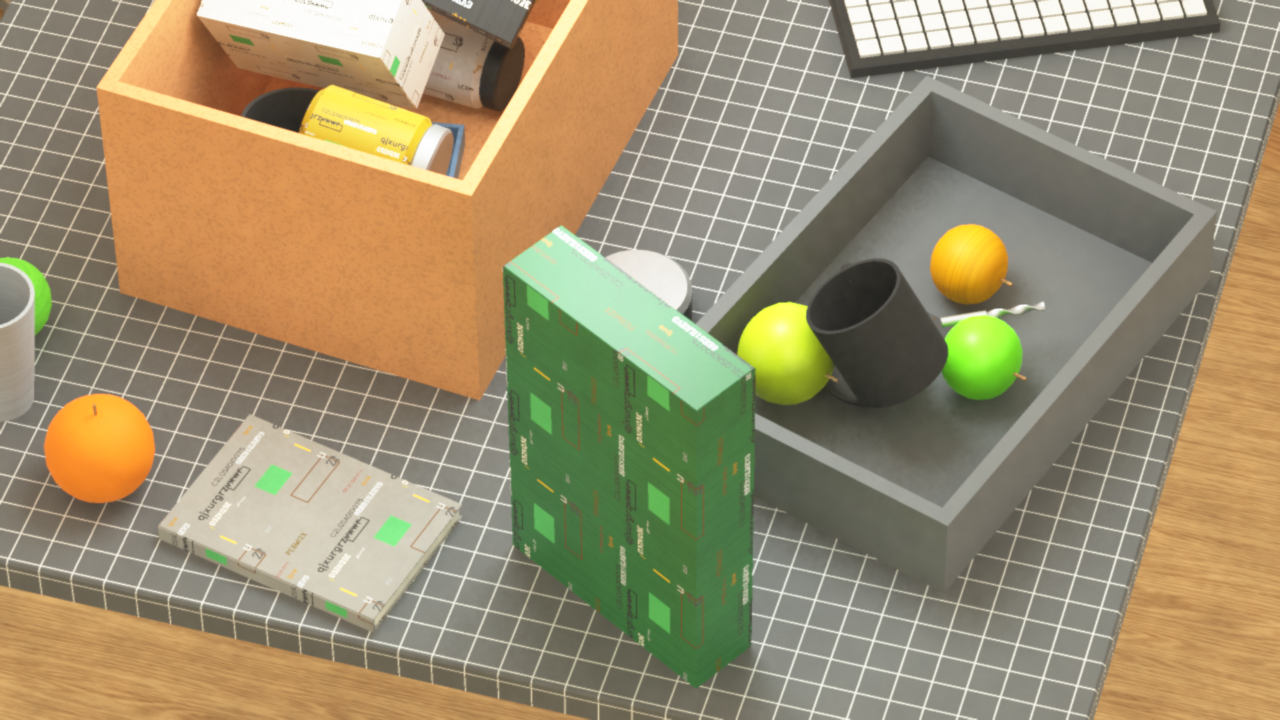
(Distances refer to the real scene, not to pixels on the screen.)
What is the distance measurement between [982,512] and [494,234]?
41.3 centimetres

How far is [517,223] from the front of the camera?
12.866 ft

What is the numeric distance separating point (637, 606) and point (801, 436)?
0.235 metres

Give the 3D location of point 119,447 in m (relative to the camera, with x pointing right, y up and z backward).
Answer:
(-0.380, -0.064, -3.842)

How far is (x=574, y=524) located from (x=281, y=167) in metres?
0.347

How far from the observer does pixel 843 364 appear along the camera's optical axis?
3.858 meters

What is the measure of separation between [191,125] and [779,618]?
56.2 cm

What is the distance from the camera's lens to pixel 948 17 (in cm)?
421.0

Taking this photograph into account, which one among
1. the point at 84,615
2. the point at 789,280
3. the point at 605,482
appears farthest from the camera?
the point at 84,615

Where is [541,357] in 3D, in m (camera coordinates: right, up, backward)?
(-0.069, 0.002, -3.671)

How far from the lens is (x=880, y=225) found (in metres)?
4.074

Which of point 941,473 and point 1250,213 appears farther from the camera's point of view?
point 1250,213

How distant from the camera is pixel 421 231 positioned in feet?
12.614

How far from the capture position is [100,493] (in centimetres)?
385.3

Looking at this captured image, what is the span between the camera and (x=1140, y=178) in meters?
4.006

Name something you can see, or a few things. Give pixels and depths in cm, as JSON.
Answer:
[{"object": "mug", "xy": [877, 332], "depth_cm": 383.1}, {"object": "box", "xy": [630, 455], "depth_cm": 365.1}]

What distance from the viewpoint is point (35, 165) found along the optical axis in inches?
162.51

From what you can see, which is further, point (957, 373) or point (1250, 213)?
point (1250, 213)
